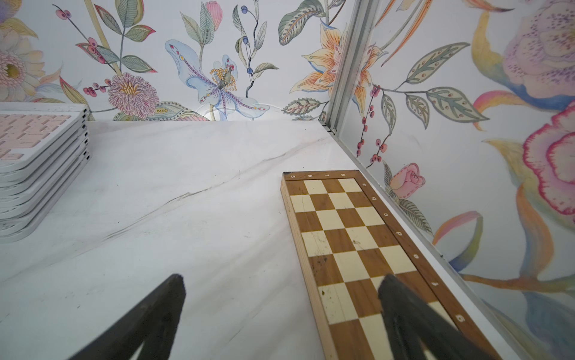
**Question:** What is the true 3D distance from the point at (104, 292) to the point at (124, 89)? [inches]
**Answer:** Roughly 15.4 in in a straight line.

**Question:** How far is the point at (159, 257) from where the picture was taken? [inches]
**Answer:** I'd say 8.0 in.

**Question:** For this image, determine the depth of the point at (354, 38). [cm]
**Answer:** Roughly 45.3 cm.

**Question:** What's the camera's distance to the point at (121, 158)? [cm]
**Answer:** It's about 31.5 cm away.

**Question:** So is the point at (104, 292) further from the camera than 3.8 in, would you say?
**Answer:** yes

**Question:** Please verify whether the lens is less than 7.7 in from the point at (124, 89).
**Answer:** no

